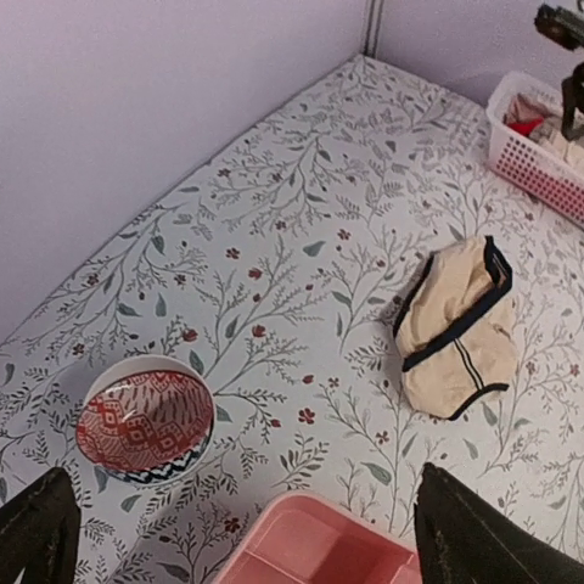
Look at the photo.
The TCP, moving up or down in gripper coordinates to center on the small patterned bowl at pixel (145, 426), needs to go 18.7 centimetres down.
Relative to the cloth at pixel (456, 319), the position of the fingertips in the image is lower.
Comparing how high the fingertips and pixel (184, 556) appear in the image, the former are higher.
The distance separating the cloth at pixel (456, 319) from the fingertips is 41.3 centimetres.
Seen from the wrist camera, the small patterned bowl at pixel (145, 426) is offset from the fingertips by 9.5 centimetres left.
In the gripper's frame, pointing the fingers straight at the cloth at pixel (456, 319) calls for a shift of 23.8 centimetres right and 13.2 centimetres down.
